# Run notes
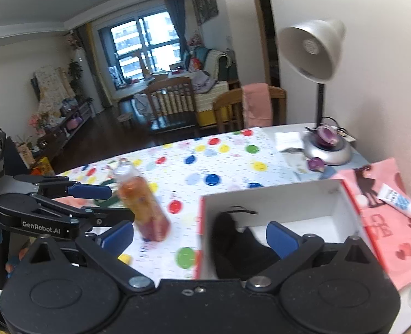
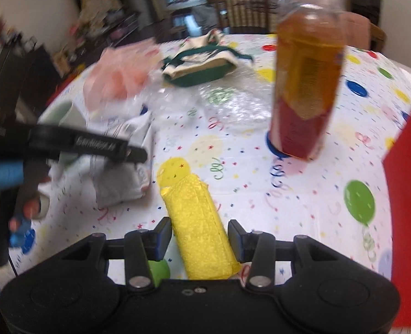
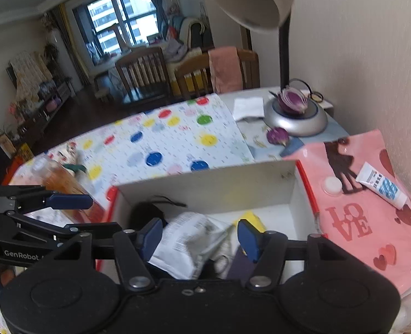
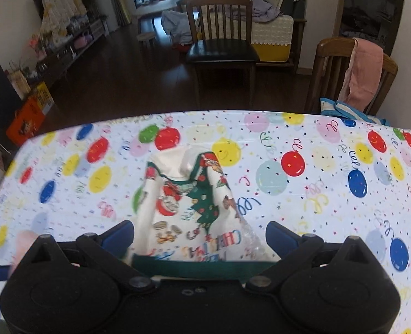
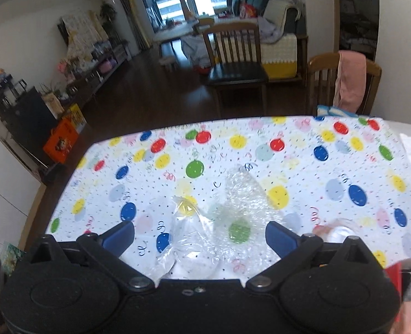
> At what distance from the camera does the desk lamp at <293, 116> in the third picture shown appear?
Maybe 0.43 m.
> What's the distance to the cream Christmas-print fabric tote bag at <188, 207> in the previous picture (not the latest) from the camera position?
0.22 m or so.
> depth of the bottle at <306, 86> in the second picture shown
Somewhere near 0.14 m.
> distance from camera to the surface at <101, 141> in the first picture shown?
The camera is 2.81 m from the surface at <101, 141> in the first picture shown.
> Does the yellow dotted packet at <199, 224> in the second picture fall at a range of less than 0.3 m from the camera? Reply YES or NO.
YES
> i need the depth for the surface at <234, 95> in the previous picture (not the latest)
Maybe 1.37 m.
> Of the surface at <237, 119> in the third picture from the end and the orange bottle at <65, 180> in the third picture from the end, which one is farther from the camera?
Probably the surface at <237, 119> in the third picture from the end.
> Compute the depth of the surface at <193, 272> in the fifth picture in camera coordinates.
About 0.31 m from the camera.
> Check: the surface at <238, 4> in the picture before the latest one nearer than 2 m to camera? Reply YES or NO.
YES
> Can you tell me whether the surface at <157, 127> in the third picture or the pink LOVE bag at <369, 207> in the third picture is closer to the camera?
The nearer one is the pink LOVE bag at <369, 207> in the third picture.
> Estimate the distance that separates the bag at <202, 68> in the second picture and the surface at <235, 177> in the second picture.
Around 0.18 m.
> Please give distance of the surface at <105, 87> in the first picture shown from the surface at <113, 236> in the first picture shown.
About 4.98 m, straight-line.
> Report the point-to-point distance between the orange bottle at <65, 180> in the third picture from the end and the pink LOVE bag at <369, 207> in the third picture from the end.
approx 0.52 m
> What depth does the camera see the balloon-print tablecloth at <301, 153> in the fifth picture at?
Somewhere near 0.41 m.
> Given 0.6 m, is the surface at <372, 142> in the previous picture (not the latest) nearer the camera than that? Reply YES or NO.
YES
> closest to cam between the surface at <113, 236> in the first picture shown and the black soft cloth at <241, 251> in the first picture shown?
It looks like the surface at <113, 236> in the first picture shown is nearer.
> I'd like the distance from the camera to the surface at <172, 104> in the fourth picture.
I'd estimate 1.46 m.
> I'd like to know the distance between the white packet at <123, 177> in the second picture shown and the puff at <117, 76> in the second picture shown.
0.17 m
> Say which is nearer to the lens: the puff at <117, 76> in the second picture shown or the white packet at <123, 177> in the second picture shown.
The white packet is closer.
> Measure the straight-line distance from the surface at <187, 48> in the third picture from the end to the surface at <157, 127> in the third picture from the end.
About 1.43 m apart.
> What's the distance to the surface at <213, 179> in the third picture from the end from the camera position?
Depth: 0.28 m.
